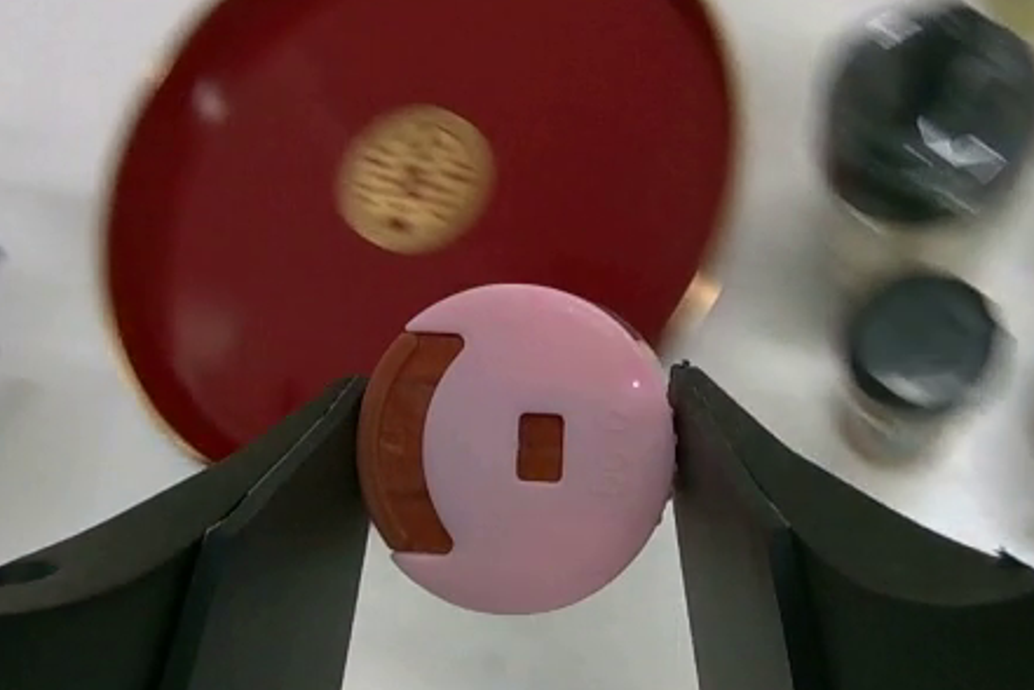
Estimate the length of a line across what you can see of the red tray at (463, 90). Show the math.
Physical span ≈ 29.5 cm
Edges: (106, 231), (725, 65)
Span in pixels = √((725 − 106)² + (231 − 65)²) = 641 px
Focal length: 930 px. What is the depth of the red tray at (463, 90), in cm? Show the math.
Distance = focal length × physical span ÷ span in pixels = 930 × 29.5 ÷ 641 = 42.8 cm
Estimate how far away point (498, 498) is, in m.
0.127
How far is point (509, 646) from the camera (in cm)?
33.6
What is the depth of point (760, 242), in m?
0.366
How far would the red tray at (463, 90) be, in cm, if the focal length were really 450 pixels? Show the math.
Distance = focal length × physical span ÷ span in pixels = 450 × 29.5 ÷ 641 = 20.7 cm
